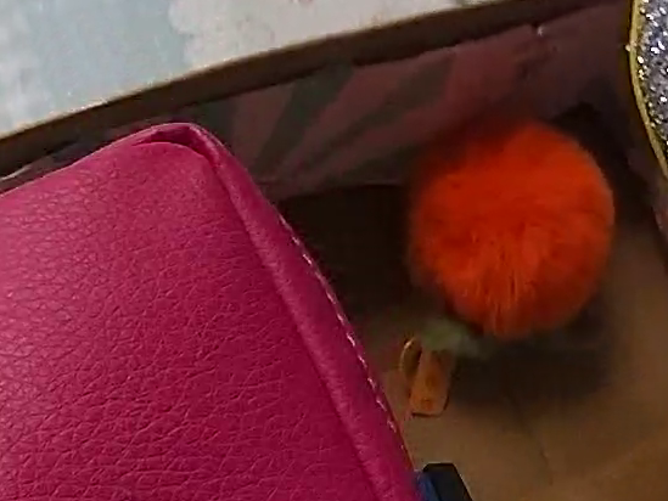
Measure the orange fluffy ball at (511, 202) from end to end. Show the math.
Physical size ≈ 7.0 cm
Edges: (511, 122), (511, 339)
Size in the image = 339 - 122 = 217 px
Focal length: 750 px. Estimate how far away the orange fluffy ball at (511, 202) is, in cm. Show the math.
Depth = focal length × physical size / size in the image = 750 × 7.0 / 217 = 24.2 cm
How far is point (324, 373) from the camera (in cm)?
9.1
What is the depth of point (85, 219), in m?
0.094
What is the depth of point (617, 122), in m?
0.284
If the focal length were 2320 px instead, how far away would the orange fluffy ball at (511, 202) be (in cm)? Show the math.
Depth = focal length × physical size / size in the image = 2320 × 7.0 / 217 = 74.8 cm
